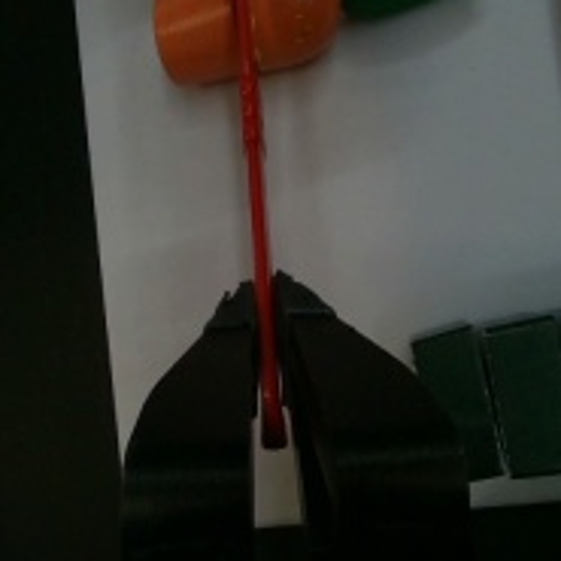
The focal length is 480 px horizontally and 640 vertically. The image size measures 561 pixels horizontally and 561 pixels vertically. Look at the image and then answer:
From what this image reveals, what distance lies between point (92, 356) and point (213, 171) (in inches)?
3.75

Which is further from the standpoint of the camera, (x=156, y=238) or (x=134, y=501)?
(x=156, y=238)

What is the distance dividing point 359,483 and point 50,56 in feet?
0.848

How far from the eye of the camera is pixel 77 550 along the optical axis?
0.778 feet

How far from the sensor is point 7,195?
0.850 ft

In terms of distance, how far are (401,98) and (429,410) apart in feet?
0.475

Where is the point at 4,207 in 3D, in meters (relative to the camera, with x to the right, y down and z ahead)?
(-0.158, -0.031, 0.259)

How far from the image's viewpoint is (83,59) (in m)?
0.248

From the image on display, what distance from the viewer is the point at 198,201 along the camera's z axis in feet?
0.742

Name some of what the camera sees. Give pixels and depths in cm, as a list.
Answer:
- carrot [292,4]: 18.6 cm

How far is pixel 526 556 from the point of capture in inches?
7.29

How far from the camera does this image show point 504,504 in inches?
7.39

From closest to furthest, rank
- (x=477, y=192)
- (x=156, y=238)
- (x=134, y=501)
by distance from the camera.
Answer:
(x=134, y=501) → (x=477, y=192) → (x=156, y=238)

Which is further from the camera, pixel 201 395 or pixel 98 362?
pixel 98 362

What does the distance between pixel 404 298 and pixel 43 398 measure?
188 millimetres

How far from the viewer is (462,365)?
16.1 centimetres

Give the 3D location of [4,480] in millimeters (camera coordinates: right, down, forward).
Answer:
(-151, 83, 251)

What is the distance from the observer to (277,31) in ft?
0.624
